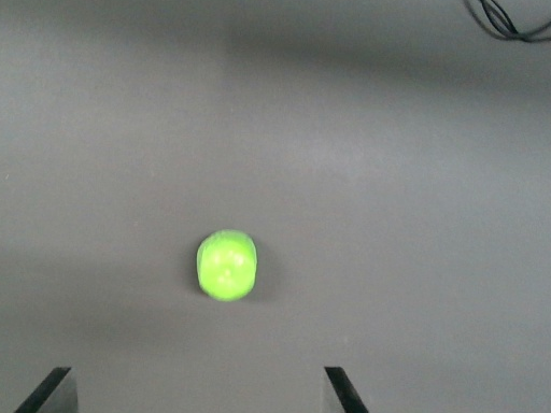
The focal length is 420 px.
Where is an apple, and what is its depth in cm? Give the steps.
Pixel: (226, 266)
Opposite edges: (226, 230), (226, 301)
Size in the image = 301 - 230 = 71 px
Actual size ≈ 7.9 cm
Distance = focal length × actual size / size in the image = 420 × 7.9 / 71 = 46.7 cm
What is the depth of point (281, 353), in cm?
51.4
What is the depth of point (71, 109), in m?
0.481
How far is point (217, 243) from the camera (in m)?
0.447
